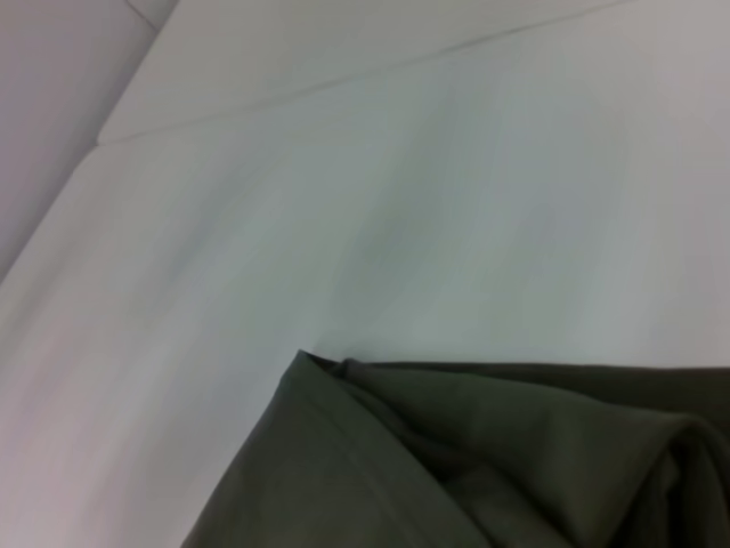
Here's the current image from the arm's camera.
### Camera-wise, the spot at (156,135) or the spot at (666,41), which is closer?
the spot at (666,41)

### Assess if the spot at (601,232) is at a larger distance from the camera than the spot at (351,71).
no

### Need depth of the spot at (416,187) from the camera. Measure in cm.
about 40.9cm

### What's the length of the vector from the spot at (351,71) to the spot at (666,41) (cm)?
about 25.5cm

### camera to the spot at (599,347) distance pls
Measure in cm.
about 28.0cm

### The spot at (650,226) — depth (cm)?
about 29.6cm

